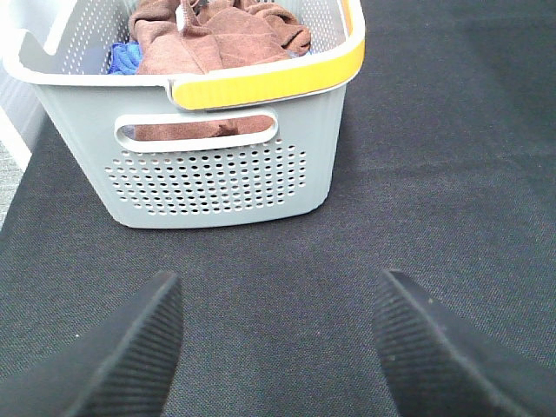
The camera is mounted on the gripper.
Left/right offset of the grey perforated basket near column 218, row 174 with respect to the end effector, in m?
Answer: 0.046 m to the left
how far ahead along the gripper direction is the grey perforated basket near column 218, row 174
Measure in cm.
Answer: 24.8 cm
